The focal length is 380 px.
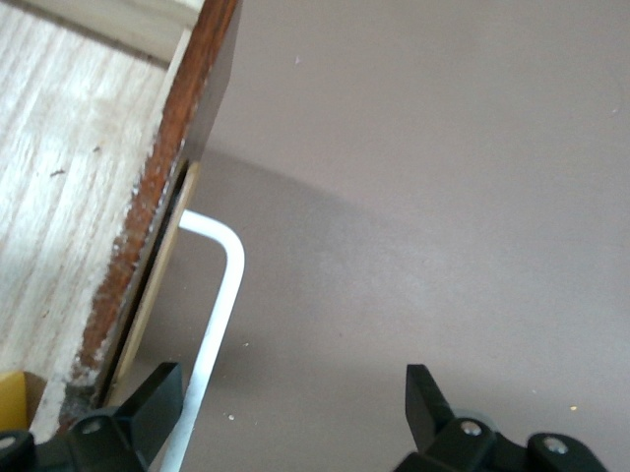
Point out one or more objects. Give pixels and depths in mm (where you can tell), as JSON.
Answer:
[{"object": "tray", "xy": [70, 197], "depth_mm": 167}, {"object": "white U-shaped handle", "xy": [221, 294]}]

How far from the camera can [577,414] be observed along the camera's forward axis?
13.77 inches

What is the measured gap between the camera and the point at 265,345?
0.294 metres

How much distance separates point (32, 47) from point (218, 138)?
0.140 metres

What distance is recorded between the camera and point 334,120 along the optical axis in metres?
0.320

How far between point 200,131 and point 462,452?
13.4 centimetres

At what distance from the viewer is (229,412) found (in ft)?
0.934

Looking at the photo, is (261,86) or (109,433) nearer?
(109,433)

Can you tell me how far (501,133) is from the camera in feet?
1.165

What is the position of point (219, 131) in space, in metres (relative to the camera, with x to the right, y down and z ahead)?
(-0.078, -0.086, 0.299)

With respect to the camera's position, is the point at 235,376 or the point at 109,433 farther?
the point at 235,376

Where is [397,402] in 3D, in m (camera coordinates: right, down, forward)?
(0.065, 0.134, 0.314)

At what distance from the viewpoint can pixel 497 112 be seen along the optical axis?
356 mm

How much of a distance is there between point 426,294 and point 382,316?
4.4cm

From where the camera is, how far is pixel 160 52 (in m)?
0.174

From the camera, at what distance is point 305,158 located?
313mm

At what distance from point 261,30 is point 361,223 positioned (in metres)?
0.179

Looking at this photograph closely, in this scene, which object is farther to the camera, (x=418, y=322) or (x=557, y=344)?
(x=557, y=344)
